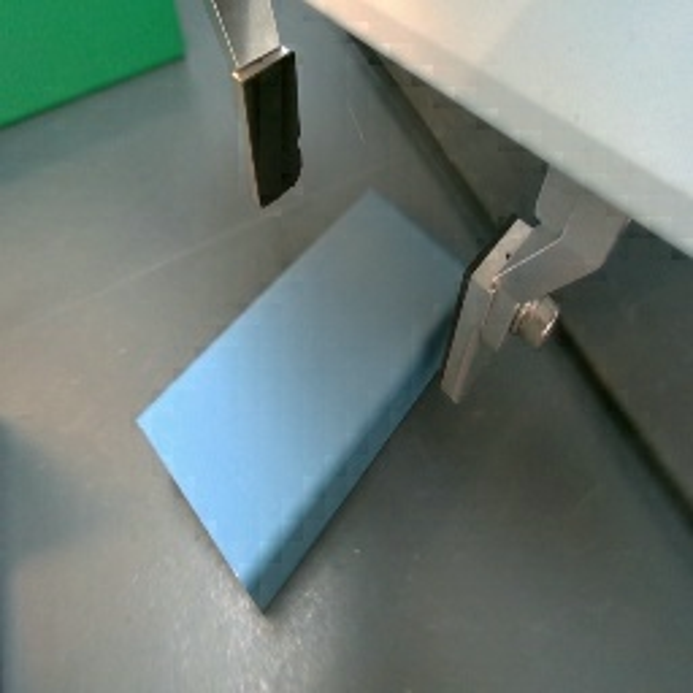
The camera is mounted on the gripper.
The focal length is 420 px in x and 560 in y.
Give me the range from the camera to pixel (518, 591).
Approx. 131 millimetres

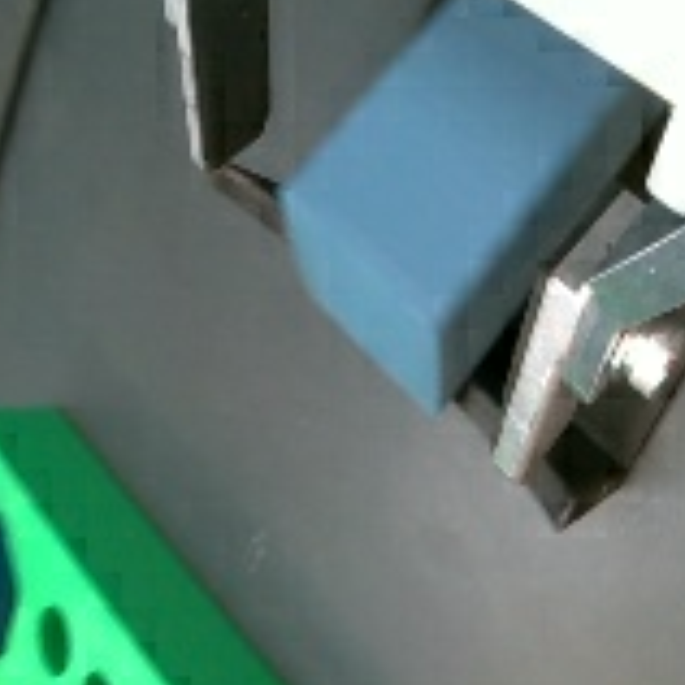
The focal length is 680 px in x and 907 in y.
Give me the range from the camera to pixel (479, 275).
Approx. 151 millimetres

